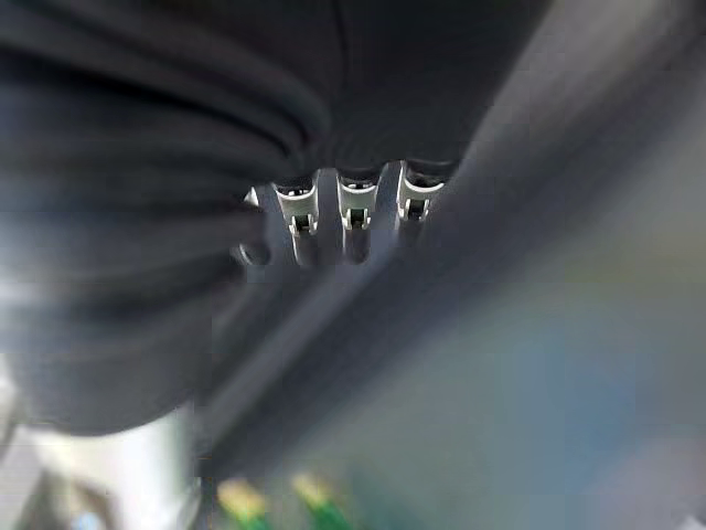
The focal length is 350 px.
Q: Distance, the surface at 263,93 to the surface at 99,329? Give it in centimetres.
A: Somewhere around 5.7 centimetres.
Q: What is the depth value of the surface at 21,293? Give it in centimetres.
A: I'd estimate 6.2 centimetres.
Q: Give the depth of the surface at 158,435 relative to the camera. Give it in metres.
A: Its depth is about 0.084 metres.
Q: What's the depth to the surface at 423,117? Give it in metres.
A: About 0.073 metres from the camera.
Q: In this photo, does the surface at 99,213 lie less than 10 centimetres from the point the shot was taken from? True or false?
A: True
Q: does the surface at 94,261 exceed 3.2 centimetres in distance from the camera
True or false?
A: True
